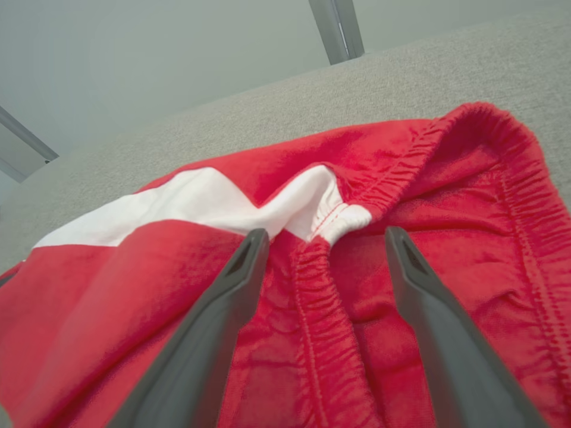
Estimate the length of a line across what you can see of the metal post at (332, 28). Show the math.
True size ≈ 6.9 cm
Edge pixels: (319, 32), (356, 21)
Apparent size = √((356 − 319)² + (32 − 21)²) = 39 px
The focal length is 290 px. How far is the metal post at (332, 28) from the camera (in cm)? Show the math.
Depth = focal length × true size ÷ apparent size = 290 × 6.9 ÷ 39 = 51.3 cm
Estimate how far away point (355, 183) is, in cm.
12.4
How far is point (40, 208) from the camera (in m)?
0.31
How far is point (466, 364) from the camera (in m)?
0.06
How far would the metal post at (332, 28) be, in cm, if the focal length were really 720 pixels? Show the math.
Depth = focal length × true size ÷ apparent size = 720 × 6.9 ÷ 39 = 127.4 cm
